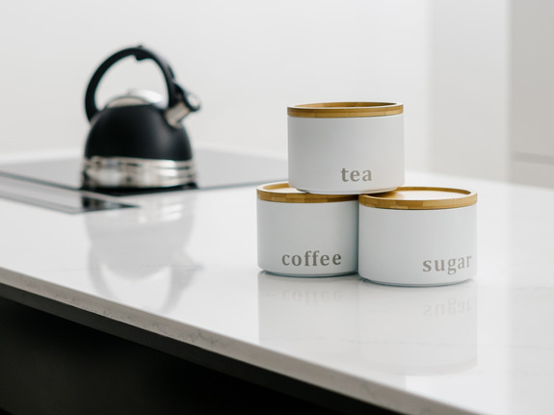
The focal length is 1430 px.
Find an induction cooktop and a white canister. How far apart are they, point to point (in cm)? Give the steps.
Induction cooktop: pixel (68, 190), depth ≈ 222.4 cm
White canister: pixel (346, 147), depth ≈ 151.2 cm
Offset in the image plane ≈ 35.5 cm
Depth offset = 222.4 - 151.2 = 71.2 cm
Total distance = √(offset in the image plane² + depth offset²) = √(35.5² + 71.2²) = 79.6 cm
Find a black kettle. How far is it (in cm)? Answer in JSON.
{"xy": [138, 134], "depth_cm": 218.8}
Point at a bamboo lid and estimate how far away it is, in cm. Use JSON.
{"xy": [345, 110], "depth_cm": 151.6}
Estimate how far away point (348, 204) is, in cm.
152.1
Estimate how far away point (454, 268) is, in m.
1.471
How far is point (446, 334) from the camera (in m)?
1.340
